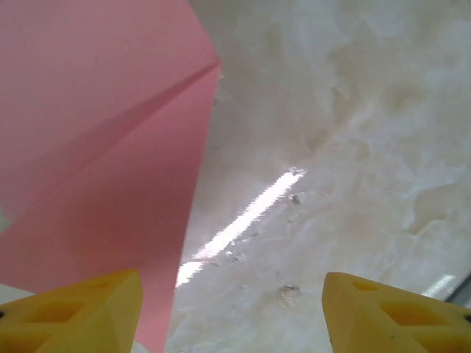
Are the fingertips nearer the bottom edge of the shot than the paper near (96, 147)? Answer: Yep.
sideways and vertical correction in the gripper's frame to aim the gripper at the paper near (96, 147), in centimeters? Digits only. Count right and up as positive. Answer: (-5.8, 3.1)
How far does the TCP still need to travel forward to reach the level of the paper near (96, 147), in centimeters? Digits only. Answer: 4.5
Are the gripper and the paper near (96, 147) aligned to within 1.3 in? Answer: Nope.
